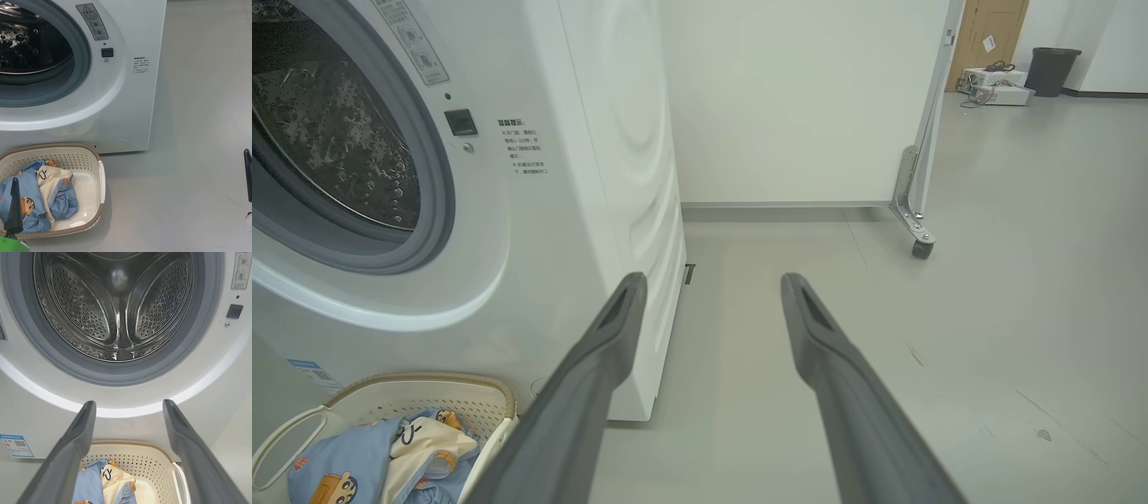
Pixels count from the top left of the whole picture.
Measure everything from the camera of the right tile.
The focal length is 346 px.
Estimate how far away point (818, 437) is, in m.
0.514
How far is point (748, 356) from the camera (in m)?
0.649
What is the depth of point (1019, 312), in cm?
68.3
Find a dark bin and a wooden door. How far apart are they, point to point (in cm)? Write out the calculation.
Dark bin: pixel (1052, 70), depth ≈ 199.3 cm
Wooden door: pixel (987, 36), depth ≈ 215.3 cm
Offset across the image ≈ 42.2 cm
Depth offset = 215.3 - 199.3 = 16.0 cm
Straight-line distance = sqrt(offset across the image^2 + depth offset^2) = sqrt(42.2^2 + 16.0^2) = 45.1 cm
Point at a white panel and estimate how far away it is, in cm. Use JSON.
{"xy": [799, 105], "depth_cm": 81.2}
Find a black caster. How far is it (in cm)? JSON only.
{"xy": [921, 249], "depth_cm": 83.6}
